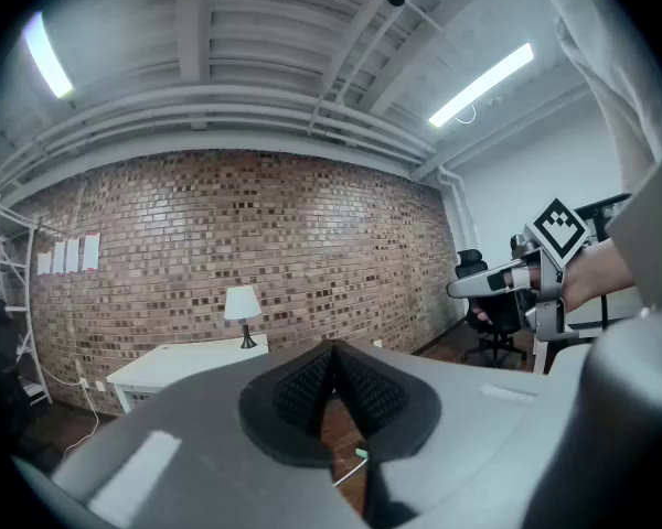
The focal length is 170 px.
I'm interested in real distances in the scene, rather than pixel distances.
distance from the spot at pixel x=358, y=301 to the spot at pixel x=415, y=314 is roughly 86 cm
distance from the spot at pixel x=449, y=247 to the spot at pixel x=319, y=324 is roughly 251 cm
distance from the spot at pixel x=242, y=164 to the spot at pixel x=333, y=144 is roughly 109 cm
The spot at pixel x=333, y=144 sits 171 cm from the camera.
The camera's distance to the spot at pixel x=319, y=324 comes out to 135 cm.
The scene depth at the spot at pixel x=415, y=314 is 185 cm.
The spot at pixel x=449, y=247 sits 246 cm from the camera.
